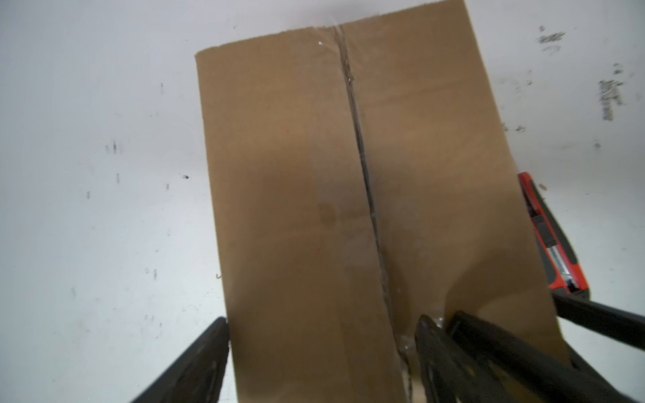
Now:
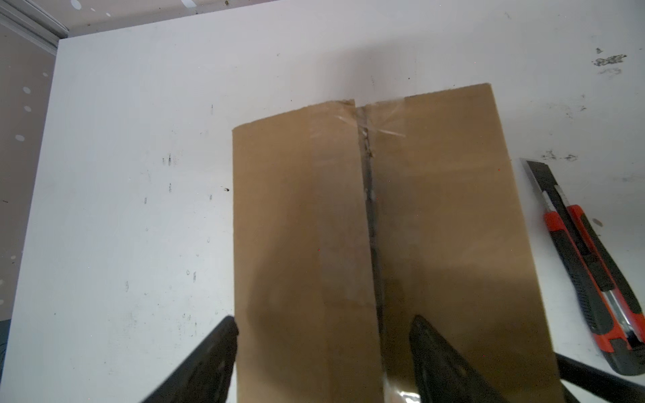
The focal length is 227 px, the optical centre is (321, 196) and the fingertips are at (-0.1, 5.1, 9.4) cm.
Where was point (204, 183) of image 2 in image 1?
[158, 172]
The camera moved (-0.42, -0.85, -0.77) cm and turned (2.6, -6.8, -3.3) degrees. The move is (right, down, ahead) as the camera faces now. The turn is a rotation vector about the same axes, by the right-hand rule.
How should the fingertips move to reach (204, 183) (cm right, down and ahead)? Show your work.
Match in image 1: (158, 172)
Lens distortion: small
Corrected for the turn = (158, 172) rotated by (-2.6, 6.8, 3.3) degrees = (198, 176)
Shift in y = 176 - 183 = -7 px, too small to triangulate
Depth ≈ 30.4 cm
Right of the camera = (x - centre x) × depth / focal length = (204 - 321) × 30.4 / 227 = -15.7 cm
Down from the camera = (y - centre y) × depth / focal length = (183 - 196) × 30.4 / 227 = -1.7 cm
Offset = (right, down, depth) - fingertips = (-15.7, -1.7, 30.4) - (-0.1, 5.1, 9.4) = (-15.6, -6.8, 21.0) cm
Is that point where the fingertips would close? no
